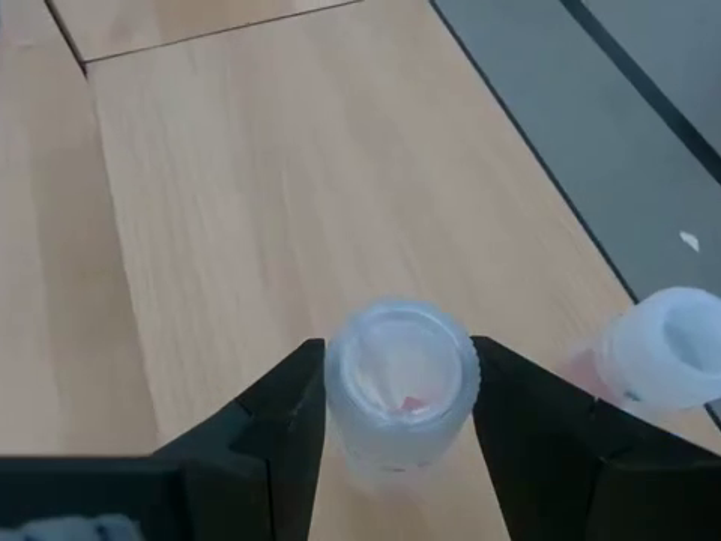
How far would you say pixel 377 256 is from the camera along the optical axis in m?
0.209

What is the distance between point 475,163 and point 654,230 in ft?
4.211

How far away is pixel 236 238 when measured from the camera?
210 mm

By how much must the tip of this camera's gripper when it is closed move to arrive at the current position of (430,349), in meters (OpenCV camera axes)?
(0.006, -0.003, -0.012)

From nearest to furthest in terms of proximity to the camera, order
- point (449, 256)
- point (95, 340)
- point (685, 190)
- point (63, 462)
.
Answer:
1. point (63, 462)
2. point (449, 256)
3. point (95, 340)
4. point (685, 190)

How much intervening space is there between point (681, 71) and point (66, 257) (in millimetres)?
1889

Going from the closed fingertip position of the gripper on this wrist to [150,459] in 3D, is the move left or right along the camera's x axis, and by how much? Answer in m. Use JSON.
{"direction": "left", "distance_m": 0.023}

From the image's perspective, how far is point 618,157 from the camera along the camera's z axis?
4.613 feet

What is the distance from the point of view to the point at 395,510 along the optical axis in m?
0.165

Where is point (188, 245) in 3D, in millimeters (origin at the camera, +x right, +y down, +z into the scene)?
(-74, -11, 208)

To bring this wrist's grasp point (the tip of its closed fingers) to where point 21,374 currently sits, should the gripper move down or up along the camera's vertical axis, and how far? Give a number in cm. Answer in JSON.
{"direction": "down", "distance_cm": 3.0}

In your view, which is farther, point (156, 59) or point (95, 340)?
point (156, 59)

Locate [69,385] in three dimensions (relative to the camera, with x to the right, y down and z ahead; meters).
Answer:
(-0.136, 0.054, 0.222)

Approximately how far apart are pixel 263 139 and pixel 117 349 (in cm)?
12.4

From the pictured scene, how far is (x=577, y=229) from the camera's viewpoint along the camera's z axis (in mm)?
220

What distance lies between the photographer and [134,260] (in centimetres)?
20.3

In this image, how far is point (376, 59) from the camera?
0.263 m

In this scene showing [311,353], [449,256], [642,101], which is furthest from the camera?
[642,101]

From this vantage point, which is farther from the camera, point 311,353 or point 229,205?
point 229,205

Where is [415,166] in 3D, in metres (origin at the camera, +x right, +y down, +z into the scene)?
(0.026, -0.050, 0.232)

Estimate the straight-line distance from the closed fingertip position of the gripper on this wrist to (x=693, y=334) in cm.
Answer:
8.6

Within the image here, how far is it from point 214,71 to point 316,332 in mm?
156

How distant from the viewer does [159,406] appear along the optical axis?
0.581 ft

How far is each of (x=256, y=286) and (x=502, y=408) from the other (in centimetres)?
13.5

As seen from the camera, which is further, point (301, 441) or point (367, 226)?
point (367, 226)

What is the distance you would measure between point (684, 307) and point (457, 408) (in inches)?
3.34

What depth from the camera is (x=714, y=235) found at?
1299 mm
